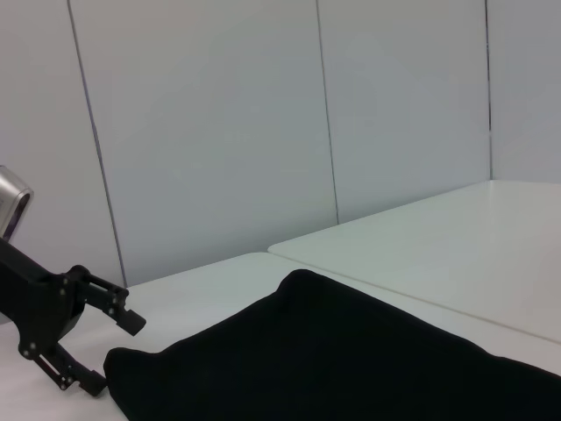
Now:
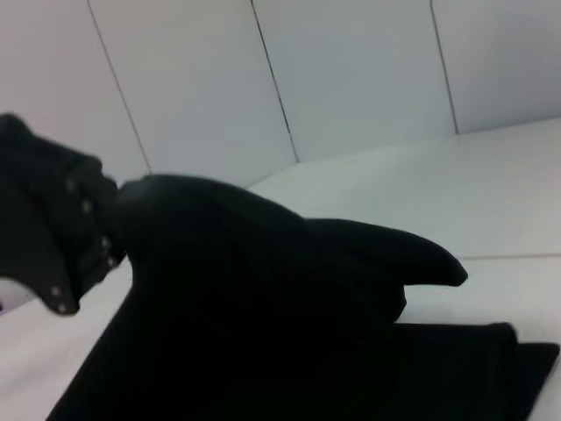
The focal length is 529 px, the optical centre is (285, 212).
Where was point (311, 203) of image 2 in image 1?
[508, 239]
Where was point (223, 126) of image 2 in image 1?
[418, 126]
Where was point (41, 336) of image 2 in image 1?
[197, 315]
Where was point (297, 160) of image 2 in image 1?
[490, 176]
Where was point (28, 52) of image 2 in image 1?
[244, 19]
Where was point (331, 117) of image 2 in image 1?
[548, 138]
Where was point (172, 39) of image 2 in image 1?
[387, 23]
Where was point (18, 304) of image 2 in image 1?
[182, 266]
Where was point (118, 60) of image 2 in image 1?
[328, 39]
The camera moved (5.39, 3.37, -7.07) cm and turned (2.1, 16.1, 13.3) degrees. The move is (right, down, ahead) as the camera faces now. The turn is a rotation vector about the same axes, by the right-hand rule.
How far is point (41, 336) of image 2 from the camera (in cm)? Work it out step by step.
Match in image 1: (197, 315)
Lens distortion: small
Corrected for the turn = (197, 315) rotated by (-2.1, -16.1, -13.3) degrees = (64, 383)
Parallax in y = 383 - 336 = 47 px
Pixels from centre = 383 - 212 = 171 px
Depth = (focal length · move down - pixels from centre · move ahead) / parallax = (529 · 3.37 - 171 · (-7.07)) / 47 = (1782.73 - (-1208.97)) / 47 = 2991.7 / 47 = 63.7 cm
